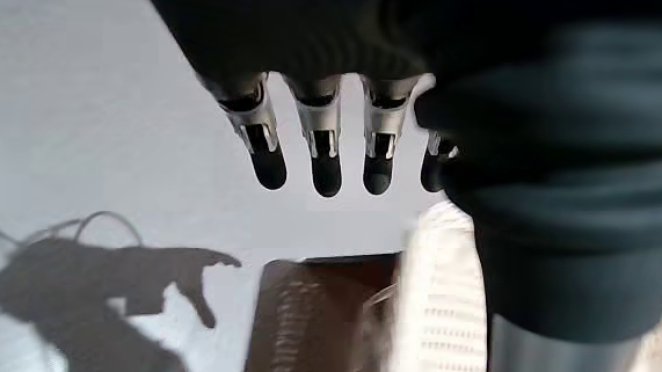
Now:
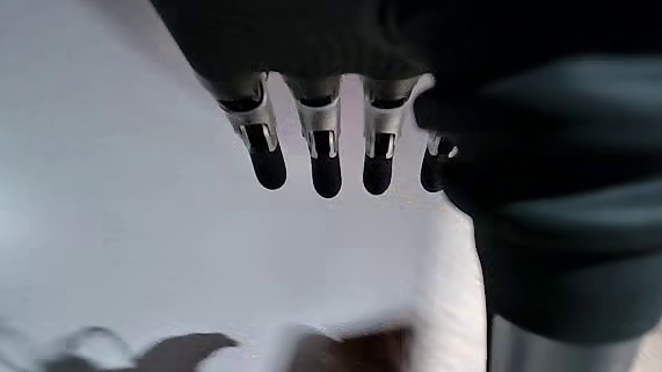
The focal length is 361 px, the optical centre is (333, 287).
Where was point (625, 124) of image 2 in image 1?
on the gripper
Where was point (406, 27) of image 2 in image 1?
on the gripper
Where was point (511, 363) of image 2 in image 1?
on the gripper
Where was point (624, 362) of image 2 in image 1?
on the gripper
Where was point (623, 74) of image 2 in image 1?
on the gripper
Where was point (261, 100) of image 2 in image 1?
on the gripper
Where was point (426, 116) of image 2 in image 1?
on the gripper
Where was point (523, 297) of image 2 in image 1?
on the gripper
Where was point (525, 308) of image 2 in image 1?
on the gripper
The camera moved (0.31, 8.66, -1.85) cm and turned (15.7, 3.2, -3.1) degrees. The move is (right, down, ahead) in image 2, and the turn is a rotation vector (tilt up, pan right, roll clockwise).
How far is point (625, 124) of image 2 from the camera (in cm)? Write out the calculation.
Same point in image 1: it moves with the camera, so can't triangulate
Depth ~ 4.6 cm
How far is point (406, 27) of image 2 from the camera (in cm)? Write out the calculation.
Same point in image 1: it moves with the camera, so can't triangulate
Depth ~ 5.5 cm
